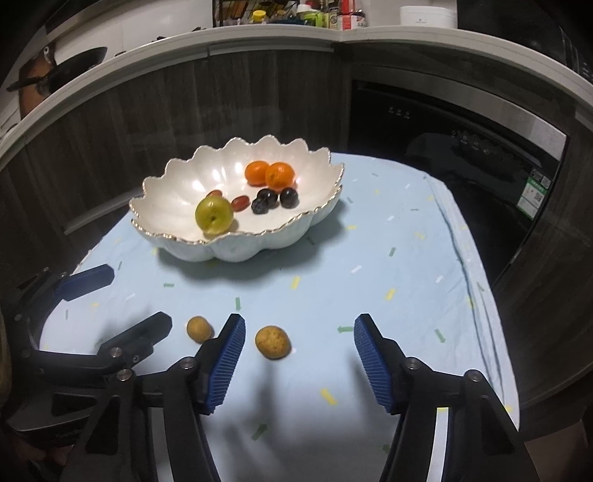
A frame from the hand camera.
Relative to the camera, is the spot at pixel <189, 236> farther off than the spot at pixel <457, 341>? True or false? True.
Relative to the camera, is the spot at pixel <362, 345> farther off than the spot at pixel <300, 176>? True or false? False.
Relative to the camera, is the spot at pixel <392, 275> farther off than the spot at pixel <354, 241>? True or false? False.
